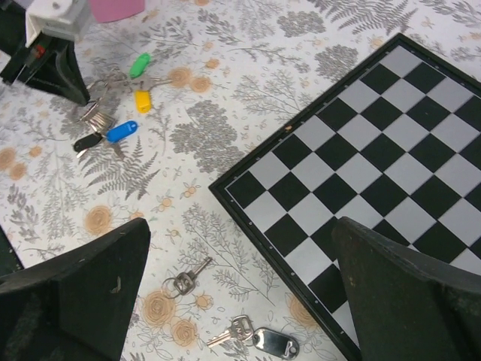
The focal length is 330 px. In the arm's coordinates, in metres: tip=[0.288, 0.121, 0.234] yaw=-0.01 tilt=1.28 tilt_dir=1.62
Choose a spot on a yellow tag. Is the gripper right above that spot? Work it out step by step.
Yellow tag: pixel (140, 95)
Going straight down, the gripper lands at: (284, 277)
Error right in the image ≈ -0.204 m
Error up in the image ≈ 0.273 m
Image right, in the arm's axes = (cos(yaw), sin(yaw)) = (cos(-0.01), sin(-0.01)) = (1.000, -0.010)
Image up, in the arm's axes = (-sin(yaw), cos(yaw)) = (0.010, 1.000)
Move = error right · image right + error up · image up = -0.204 · (1.000, -0.010) + 0.273 · (0.010, 1.000) = (-0.201, 0.275) m
Target = tip + move = (0.288, 0.121) + (-0.201, 0.275) = (0.087, 0.396) m
Length of the move = √((-0.201)² + 0.275²) = 0.341 m
Lined up (within 0.02 m)? 0.341 ≥ 0.02, so no
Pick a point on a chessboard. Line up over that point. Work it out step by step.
Chessboard: pixel (411, 154)
Going straight down, the gripper lands at: (284, 277)
Error right in the image ≈ 0.147 m
Error up in the image ≈ 0.125 m
Image right, in the arm's axes = (cos(yaw), sin(yaw)) = (cos(-0.01), sin(-0.01)) = (1.000, -0.010)
Image up, in the arm's axes = (-sin(yaw), cos(yaw)) = (0.010, 1.000)
Move = error right · image right + error up · image up = 0.147 · (1.000, -0.010) + 0.125 · (0.010, 1.000) = (0.148, 0.124) m
Target = tip + move = (0.288, 0.121) + (0.148, 0.124) = (0.436, 0.245) m
Length of the move = √(0.148² + 0.124²) = 0.193 m
Lined up before the move (within 0.02 m)? 0.193 ≥ 0.02, so no
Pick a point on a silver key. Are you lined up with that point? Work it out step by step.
Silver key: pixel (238, 332)
Going straight down, the gripper lands at: (284, 277)
Error right in the image ≈ -0.053 m
Error up in the image ≈ -0.054 m
Image right, in the arm's axes = (cos(yaw), sin(yaw)) = (cos(-0.01), sin(-0.01)) = (1.000, -0.010)
Image up, in the arm's axes = (-sin(yaw), cos(yaw)) = (0.010, 1.000)
Move = error right · image right + error up · image up = -0.053 · (1.000, -0.010) + (-0.054) · (0.010, 1.000) = (-0.054, -0.053) m
Target = tip + move = (0.288, 0.121) + (-0.054, -0.053) = (0.234, 0.068) m
Length of the move = √((-0.054)² + (-0.053)²) = 0.076 m
Lined up (within 0.02 m)? 0.076 ≥ 0.02, so no
